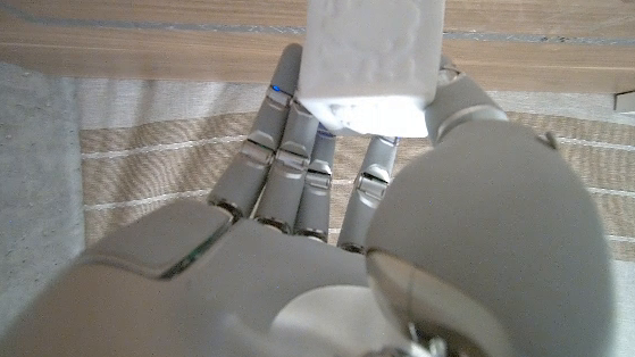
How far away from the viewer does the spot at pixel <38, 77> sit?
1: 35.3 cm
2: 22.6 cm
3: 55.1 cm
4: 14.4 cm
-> 3
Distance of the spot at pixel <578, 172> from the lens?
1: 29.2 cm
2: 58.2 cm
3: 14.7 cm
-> 2
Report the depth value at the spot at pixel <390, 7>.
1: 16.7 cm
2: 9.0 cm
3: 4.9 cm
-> 2
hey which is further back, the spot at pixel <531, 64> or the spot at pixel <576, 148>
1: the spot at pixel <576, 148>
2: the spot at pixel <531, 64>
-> 1
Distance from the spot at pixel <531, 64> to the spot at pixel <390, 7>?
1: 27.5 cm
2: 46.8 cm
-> 2
